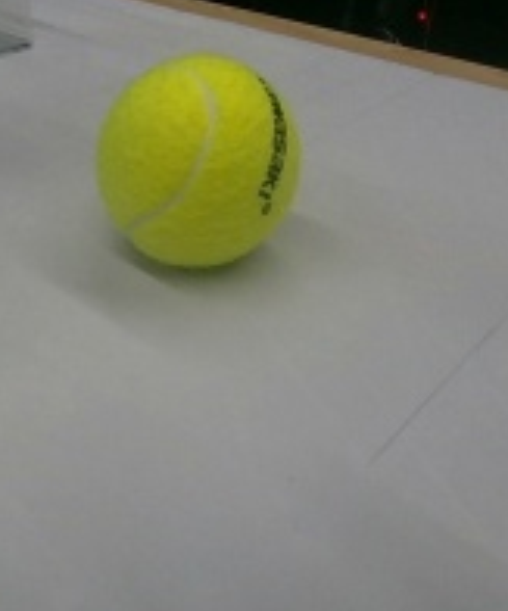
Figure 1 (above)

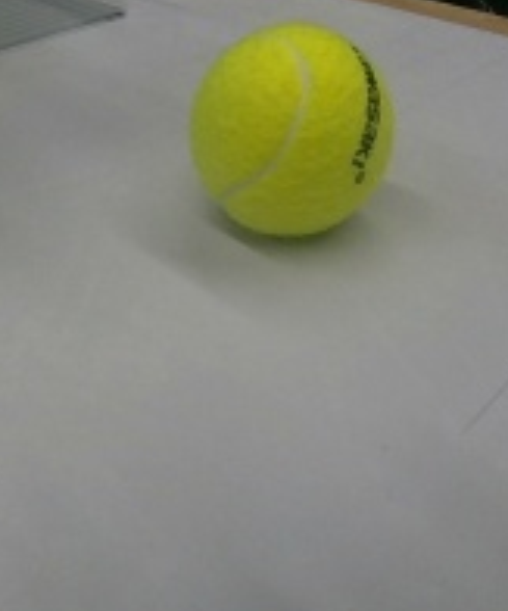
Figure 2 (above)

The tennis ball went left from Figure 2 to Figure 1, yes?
Yes.
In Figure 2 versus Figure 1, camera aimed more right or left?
Left.
